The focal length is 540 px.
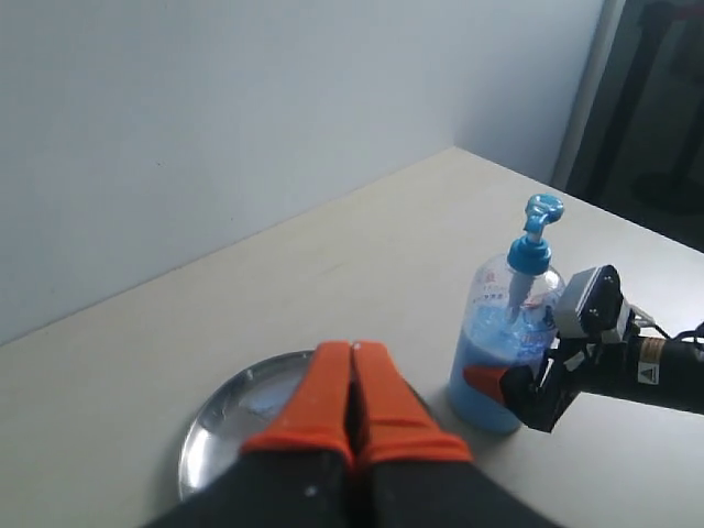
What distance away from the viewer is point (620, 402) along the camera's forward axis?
0.609 m

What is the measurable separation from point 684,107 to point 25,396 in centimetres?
248.9

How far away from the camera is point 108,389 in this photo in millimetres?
595

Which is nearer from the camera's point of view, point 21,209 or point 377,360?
point 377,360

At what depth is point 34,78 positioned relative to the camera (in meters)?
0.530

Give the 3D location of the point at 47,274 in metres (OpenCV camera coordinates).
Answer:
(-0.352, 0.041, 0.637)

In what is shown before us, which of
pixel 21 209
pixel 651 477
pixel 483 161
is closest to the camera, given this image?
pixel 651 477

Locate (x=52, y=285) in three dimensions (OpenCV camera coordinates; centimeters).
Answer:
(-35.2, 5.5, 64.7)

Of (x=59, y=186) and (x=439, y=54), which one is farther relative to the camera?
(x=439, y=54)

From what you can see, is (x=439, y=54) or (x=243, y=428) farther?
(x=439, y=54)

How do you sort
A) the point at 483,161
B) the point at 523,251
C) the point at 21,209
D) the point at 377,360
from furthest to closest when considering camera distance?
the point at 483,161 > the point at 21,209 > the point at 523,251 > the point at 377,360

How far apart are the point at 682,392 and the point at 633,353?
1.66 inches

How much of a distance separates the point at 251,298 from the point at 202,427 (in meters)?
0.209

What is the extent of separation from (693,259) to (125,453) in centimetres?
82.2

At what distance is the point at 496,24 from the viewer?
1.019 m

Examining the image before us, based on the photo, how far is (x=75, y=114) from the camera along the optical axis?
57.3cm

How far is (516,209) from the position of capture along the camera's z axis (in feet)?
3.053

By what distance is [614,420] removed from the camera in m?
0.589

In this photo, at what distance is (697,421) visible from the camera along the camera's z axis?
592 millimetres

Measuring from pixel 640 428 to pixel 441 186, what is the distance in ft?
1.711

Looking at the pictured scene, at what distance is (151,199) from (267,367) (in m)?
0.261

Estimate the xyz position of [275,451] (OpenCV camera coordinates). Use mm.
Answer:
(-10, 29, 74)

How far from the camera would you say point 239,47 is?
668 mm
